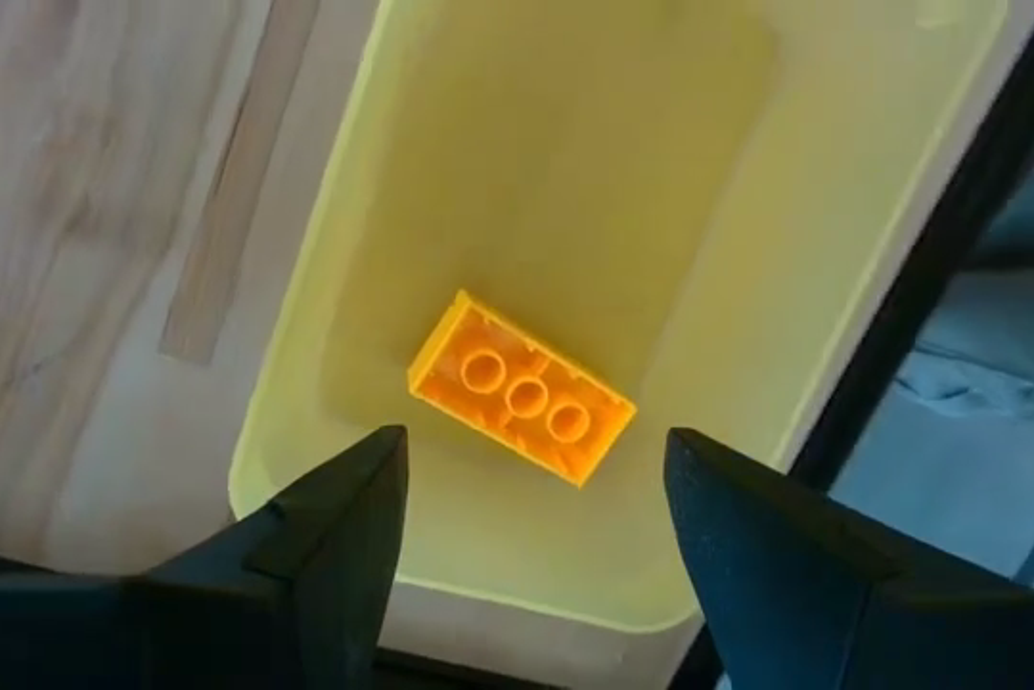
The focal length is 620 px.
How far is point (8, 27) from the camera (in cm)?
16.3
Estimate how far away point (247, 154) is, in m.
0.184
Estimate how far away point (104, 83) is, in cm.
17.0
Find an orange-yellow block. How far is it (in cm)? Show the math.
Pixel: (489, 374)
Edges: (492, 436), (549, 347)
Size in pixels = √((549 − 492)² + (436 − 347)²) = 106 px
True size ≈ 3.2 cm
Depth = focal length × true size ÷ size in pixels = 620 × 3.2 ÷ 106 = 18.7 cm
